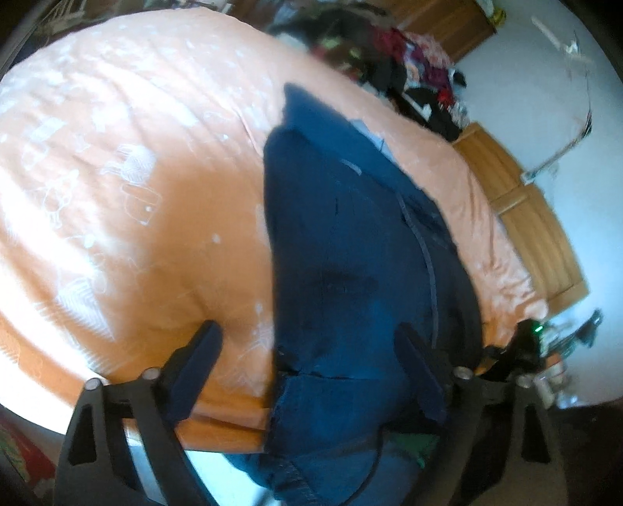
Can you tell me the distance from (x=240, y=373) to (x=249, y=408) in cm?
2.1

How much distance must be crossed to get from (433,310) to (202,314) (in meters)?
0.293

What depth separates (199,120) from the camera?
186 mm

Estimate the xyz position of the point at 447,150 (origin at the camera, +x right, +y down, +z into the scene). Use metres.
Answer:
(0.877, -0.693, 1.245)

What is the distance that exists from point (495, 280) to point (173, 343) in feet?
3.325

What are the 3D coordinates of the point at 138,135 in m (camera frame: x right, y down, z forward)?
(-0.126, -0.090, 0.125)

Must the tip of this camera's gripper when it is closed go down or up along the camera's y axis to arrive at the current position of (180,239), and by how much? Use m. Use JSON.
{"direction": "up", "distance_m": 0.046}

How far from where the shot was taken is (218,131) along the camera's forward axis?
0.651 ft

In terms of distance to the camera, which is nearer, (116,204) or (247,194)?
(116,204)

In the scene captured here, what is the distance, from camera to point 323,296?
18.4 centimetres

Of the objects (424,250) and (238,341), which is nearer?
(238,341)

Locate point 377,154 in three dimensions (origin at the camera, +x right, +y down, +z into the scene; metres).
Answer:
(0.152, -0.236, 0.490)

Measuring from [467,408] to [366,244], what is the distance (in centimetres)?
21.2

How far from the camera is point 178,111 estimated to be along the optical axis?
0.556 feet

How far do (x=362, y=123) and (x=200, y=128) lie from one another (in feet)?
1.864

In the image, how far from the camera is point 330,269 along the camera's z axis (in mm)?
203

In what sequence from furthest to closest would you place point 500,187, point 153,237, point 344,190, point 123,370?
point 500,187, point 344,190, point 153,237, point 123,370

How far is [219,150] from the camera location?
0.597ft

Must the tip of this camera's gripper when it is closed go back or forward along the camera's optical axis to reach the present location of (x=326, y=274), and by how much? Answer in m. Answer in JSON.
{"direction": "forward", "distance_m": 0.068}

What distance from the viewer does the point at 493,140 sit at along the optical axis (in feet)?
4.247

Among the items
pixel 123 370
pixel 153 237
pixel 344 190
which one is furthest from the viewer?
pixel 344 190

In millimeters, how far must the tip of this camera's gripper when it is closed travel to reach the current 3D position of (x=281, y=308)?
33

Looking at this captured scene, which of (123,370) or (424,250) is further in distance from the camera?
(424,250)

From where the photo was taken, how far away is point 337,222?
9.53 inches

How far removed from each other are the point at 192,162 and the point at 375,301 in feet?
0.646

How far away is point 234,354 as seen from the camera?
0.123m

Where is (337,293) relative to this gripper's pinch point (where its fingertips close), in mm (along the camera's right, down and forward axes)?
(22, -7, 64)
